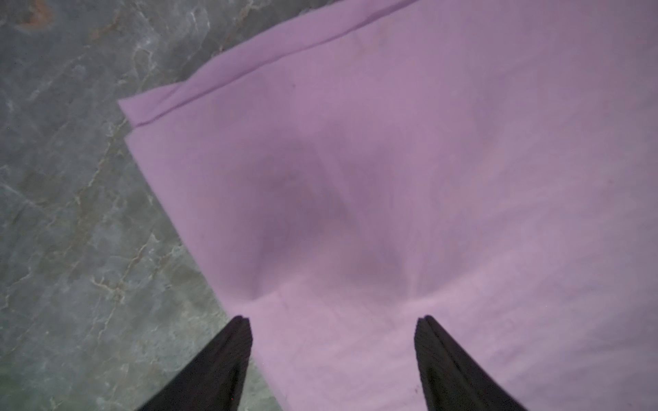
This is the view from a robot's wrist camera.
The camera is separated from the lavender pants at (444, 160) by 0.11 metres.
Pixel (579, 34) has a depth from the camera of 0.10 metres.
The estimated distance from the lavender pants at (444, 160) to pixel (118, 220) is 0.18 metres.
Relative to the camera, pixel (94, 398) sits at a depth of 0.16 metres.
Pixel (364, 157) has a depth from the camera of 0.11 metres.
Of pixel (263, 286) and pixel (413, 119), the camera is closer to pixel (413, 119).
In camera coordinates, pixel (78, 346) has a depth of 0.15 metres.
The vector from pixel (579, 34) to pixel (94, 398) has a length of 0.34 metres.
